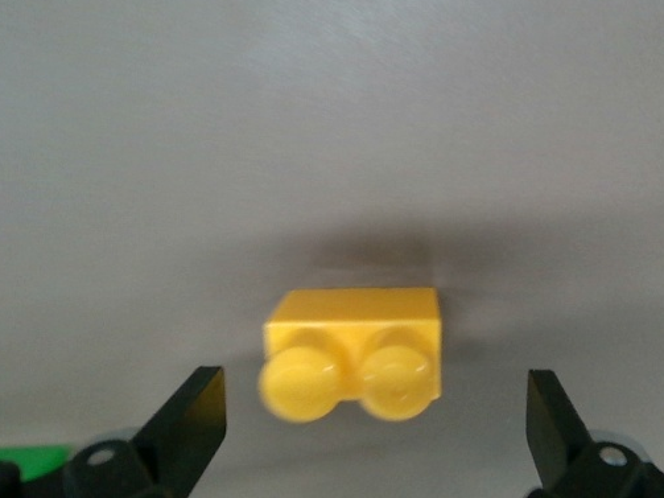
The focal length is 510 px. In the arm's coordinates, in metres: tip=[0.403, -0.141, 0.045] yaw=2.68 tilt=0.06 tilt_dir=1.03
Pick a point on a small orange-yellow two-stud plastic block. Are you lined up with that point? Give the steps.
Small orange-yellow two-stud plastic block: pixel (341, 345)
Spot straight below the gripper: (380, 368)
Error right in the picture: about -0.015 m
Error up in the picture: about 0.001 m
Picture right, in the arm's axes = (cos(yaw), sin(yaw)) = (cos(2.68), sin(2.68)) = (-0.895, 0.445)
Picture up, in the arm's axes = (-sin(yaw), cos(yaw)) = (-0.445, -0.895)
Move = error right * picture right + error up * picture up = -0.015 * (-0.895, 0.445) + 0.001 * (-0.445, -0.895) = (0.013, -0.008) m
New position = tip + move = (0.403, -0.141) + (0.013, -0.008) = (0.416, -0.149) m
Distance to move = sqrt(0.013^2 + (-0.008)^2) = 0.015 m
Lined up (within 0.02 m)? 0.015 < 0.02, so yes
